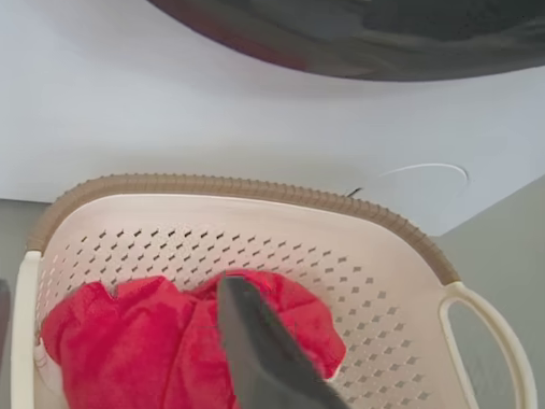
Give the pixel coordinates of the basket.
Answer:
(387, 306)

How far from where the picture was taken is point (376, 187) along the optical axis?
534 mm

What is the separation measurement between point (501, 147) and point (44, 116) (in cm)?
37.9

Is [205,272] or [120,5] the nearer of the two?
[120,5]

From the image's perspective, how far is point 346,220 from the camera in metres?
0.411

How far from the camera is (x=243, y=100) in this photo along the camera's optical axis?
39.8 centimetres

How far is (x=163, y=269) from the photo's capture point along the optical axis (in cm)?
42.0

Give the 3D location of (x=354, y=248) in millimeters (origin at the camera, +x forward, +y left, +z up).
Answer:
(432, -59, -34)

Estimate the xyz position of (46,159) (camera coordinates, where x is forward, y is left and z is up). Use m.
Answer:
(0.403, 0.178, 0.038)

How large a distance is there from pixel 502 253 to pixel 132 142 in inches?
19.94

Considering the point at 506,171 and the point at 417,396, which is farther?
the point at 506,171

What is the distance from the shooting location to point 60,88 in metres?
0.346

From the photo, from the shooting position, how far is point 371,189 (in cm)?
53.5

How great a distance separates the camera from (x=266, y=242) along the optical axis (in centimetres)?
42.2

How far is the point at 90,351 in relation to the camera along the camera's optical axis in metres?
0.371

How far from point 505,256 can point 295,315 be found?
0.416 metres

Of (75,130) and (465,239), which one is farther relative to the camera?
(465,239)

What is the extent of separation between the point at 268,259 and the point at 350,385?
0.122 m
